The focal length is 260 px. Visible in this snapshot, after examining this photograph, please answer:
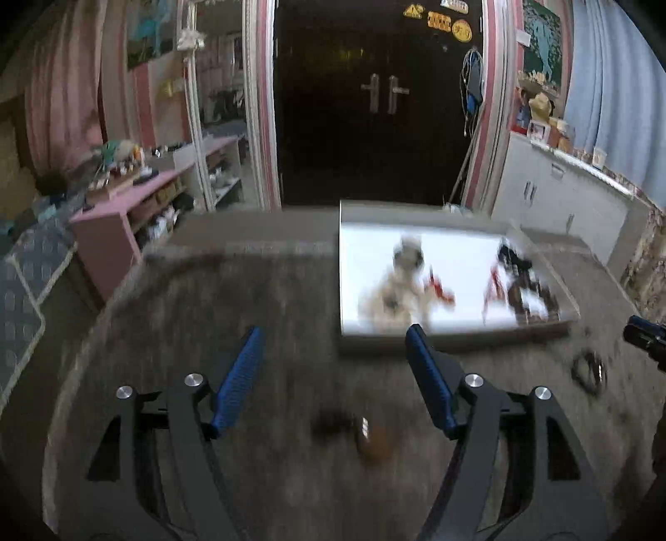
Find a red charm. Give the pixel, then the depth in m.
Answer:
[437,291], 0.282 m

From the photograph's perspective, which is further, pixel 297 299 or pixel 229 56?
pixel 229 56

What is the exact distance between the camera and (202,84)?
1.19 m

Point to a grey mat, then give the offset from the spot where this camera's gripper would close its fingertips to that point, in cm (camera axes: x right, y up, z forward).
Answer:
[187, 333], offset (-15.7, -3.8, 10.8)

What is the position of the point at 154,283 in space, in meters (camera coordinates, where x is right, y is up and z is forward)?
(-0.246, -0.025, 0.292)

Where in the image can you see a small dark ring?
(587,371)

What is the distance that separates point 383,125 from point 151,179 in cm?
147.9

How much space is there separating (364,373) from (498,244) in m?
0.35

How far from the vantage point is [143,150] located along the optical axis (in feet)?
4.11

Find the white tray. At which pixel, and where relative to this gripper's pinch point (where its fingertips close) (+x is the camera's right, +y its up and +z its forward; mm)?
(454, 335), offset (119, -34, 96)

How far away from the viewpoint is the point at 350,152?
1.69 m

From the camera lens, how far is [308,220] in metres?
0.44

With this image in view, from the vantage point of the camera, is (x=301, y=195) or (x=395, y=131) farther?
(x=301, y=195)

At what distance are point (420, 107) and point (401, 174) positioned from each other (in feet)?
1.75

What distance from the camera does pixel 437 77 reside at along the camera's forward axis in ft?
4.26

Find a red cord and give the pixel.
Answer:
(493, 287)

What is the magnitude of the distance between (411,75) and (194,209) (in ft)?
5.55

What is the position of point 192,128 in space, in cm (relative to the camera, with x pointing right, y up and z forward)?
(-84.8, 83.0, 122.3)

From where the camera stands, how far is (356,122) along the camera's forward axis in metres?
1.55

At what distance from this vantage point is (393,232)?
15.81 inches

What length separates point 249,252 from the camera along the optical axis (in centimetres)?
35.2

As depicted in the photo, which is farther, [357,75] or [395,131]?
[395,131]

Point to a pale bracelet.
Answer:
[393, 291]
